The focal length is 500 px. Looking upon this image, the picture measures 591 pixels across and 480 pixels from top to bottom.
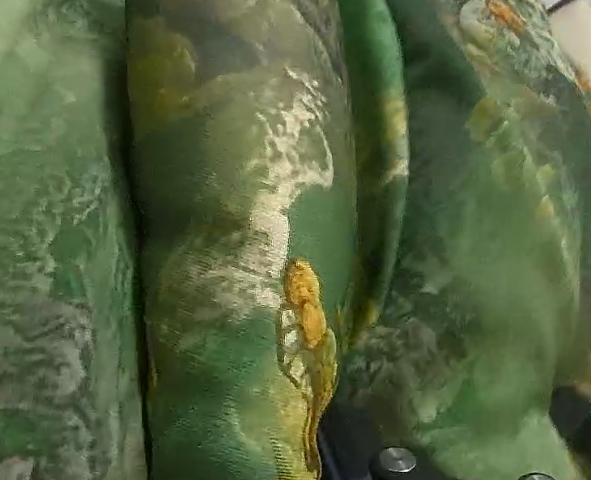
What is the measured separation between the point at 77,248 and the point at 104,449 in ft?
0.09

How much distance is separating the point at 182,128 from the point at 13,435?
47mm

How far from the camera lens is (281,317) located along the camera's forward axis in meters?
0.07

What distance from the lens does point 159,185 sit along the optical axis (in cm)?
6.9

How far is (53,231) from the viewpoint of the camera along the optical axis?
0.193 feet

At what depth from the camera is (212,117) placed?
67 millimetres

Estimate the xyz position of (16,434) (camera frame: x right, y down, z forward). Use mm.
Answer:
(-33, 25, 51)

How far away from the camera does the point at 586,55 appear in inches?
60.12

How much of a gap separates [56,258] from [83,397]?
0.02 meters

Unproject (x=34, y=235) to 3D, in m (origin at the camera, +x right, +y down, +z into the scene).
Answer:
(-0.033, 0.000, 0.057)

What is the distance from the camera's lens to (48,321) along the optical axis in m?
0.06

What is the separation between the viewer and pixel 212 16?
68mm

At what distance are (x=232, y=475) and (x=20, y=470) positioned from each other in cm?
2.8

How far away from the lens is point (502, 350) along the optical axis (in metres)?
0.12

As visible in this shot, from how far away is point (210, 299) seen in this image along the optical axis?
66 millimetres

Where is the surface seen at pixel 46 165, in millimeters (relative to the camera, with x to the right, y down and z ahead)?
(-33, -10, 60)

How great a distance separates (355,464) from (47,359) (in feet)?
0.19
